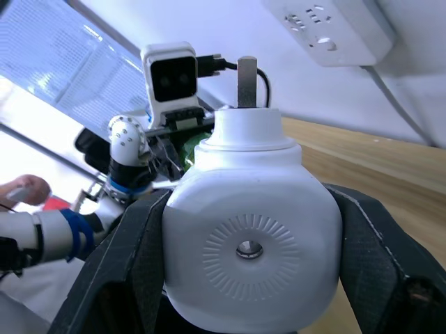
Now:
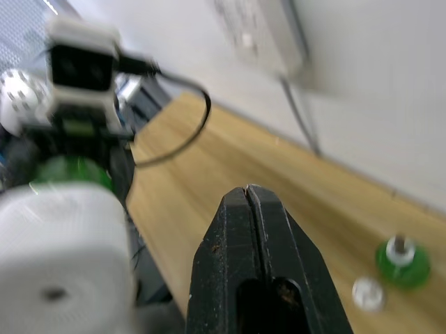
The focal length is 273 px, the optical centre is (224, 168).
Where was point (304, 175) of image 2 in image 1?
[421, 172]
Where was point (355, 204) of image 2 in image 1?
out of view
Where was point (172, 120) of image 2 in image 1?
hidden
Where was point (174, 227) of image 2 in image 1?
hidden
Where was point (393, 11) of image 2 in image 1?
out of view
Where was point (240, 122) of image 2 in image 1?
[332, 132]
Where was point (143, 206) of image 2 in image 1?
hidden
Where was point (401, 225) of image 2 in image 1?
out of view
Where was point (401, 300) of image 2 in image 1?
out of view
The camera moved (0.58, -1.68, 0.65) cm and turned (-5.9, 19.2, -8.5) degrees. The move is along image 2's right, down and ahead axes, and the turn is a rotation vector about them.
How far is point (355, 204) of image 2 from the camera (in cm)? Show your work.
Same point in image 1: out of view, so can't triangulate
Estimated depth ≈ 34.2 cm
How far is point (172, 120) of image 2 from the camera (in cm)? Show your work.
Same point in image 1: hidden, so can't triangulate
Estimated depth ≈ 70.5 cm
